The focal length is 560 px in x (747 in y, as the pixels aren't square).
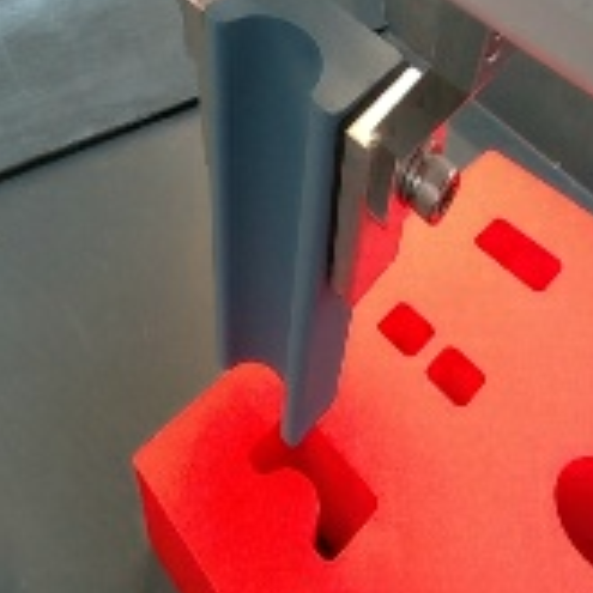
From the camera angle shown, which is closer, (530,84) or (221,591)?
(221,591)

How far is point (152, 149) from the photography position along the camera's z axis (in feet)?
1.240

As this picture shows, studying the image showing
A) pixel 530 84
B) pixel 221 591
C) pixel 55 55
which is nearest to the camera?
pixel 221 591

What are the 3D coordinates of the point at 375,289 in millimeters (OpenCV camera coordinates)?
(34, -2, 246)

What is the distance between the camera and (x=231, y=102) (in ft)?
0.437

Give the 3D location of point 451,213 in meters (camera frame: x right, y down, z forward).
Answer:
(0.075, -0.030, 0.278)

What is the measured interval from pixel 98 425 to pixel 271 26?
183mm

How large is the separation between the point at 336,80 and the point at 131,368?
197mm

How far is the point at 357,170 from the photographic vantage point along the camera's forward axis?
0.110m

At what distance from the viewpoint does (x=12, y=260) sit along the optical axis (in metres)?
0.313

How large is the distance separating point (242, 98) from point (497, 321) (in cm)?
15.1

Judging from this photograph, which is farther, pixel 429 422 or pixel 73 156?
pixel 73 156

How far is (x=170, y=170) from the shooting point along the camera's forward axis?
367mm

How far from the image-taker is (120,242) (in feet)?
1.072

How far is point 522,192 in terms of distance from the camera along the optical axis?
0.291m

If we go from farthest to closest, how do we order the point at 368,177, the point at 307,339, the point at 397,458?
the point at 397,458 > the point at 307,339 > the point at 368,177

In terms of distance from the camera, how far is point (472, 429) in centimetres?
20.9

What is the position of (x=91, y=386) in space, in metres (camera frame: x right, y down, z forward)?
(-0.101, 0.033, 0.270)

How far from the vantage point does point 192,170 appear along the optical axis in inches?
14.51

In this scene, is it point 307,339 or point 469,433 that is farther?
point 469,433

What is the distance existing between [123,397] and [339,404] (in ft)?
0.376

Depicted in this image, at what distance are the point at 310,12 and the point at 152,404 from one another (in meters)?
0.181

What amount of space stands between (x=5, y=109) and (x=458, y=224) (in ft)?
0.925
